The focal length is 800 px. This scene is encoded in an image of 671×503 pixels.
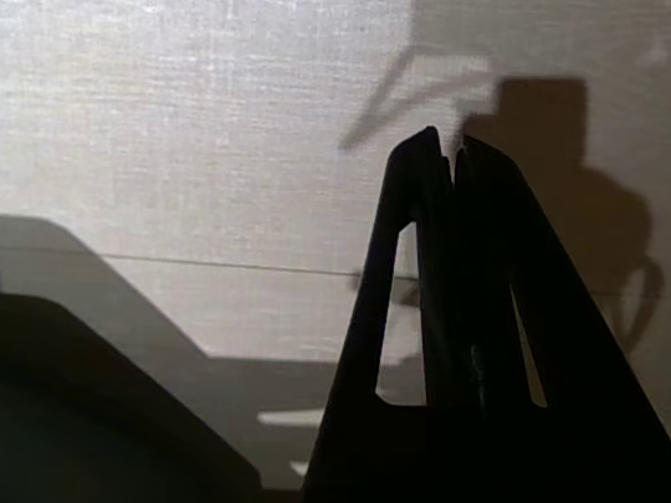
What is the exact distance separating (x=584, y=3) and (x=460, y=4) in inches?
2.66

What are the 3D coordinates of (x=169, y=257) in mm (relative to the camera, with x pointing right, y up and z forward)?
(-100, -3, 495)

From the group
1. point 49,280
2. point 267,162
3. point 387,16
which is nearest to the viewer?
point 387,16

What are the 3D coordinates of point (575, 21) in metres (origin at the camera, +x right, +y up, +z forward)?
(0.131, 0.125, 0.421)

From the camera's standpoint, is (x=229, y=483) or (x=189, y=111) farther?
(x=229, y=483)

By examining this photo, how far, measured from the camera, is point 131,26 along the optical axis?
0.436 m

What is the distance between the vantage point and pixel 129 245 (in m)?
0.493

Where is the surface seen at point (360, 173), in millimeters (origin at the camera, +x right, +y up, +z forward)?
(15, 46, 466)

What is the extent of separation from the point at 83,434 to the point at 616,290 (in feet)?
1.071

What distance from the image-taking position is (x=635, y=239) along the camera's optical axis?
0.473 metres

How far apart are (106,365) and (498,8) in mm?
329

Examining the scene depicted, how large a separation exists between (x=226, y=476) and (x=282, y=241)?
17.8 cm

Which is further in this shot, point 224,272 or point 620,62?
point 224,272

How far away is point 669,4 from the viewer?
41.4 centimetres

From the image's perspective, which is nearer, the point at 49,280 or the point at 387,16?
the point at 387,16

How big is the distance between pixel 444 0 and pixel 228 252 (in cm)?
19.6

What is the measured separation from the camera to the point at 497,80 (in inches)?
17.20

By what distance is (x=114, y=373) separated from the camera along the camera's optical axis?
1.746 ft

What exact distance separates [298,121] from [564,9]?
0.159 m

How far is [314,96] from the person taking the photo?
1.467ft

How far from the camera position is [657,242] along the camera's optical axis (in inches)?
18.65

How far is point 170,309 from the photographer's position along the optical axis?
51.1 cm

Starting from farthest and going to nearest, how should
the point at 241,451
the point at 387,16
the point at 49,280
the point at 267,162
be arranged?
the point at 241,451, the point at 49,280, the point at 267,162, the point at 387,16
